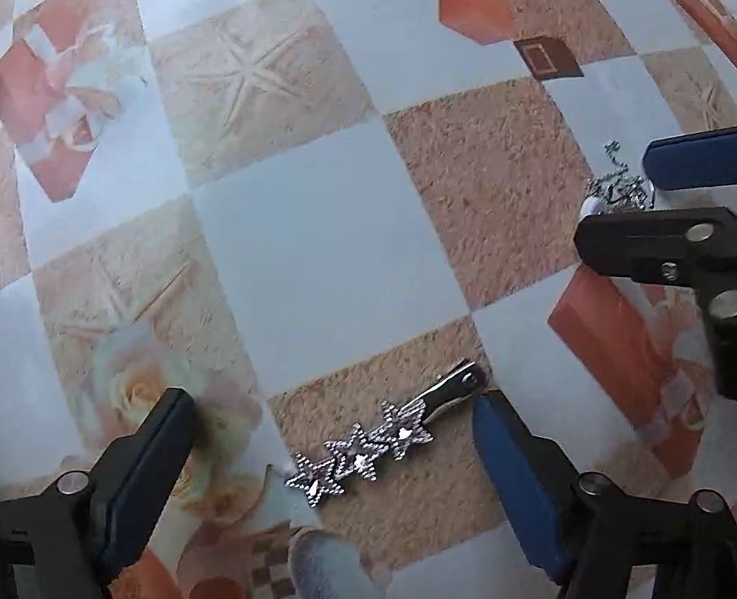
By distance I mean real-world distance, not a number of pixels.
distance between the spot at pixel (12, 122) and the spot at pixel (264, 259):
4.8 in
nearer of the spot at pixel (544, 34) and the spot at pixel (15, 464):
the spot at pixel (15, 464)
the spot at pixel (264, 259) depth from viewpoint:
4.8 in
